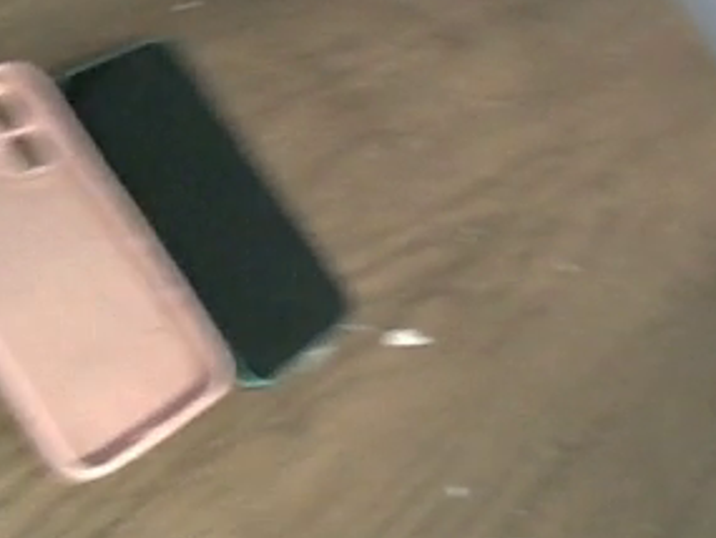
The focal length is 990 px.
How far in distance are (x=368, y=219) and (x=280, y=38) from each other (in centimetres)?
10.0

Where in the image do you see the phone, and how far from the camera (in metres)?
(204, 207), 0.401 metres

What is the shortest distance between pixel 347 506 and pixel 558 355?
156mm

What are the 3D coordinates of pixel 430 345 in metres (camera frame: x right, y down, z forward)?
(0.033, 0.035, 0.452)

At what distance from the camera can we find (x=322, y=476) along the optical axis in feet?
1.29

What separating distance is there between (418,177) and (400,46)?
0.264ft

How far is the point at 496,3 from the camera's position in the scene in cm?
59.1

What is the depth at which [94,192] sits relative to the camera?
377 millimetres

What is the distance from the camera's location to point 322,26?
496 mm

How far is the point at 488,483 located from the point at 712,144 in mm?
341

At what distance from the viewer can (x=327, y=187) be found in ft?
1.49

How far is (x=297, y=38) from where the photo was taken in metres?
0.48

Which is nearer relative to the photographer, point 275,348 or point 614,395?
point 275,348

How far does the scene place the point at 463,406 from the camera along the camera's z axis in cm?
44.9

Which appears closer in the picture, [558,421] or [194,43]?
[194,43]

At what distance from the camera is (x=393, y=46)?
52.1 cm

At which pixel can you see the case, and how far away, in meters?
(36, 265), 0.354 meters

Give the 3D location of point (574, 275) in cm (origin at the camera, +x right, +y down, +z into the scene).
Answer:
(11.5, 0.3, 53.0)

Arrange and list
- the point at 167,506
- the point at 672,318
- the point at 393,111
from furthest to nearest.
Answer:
the point at 672,318 > the point at 393,111 > the point at 167,506
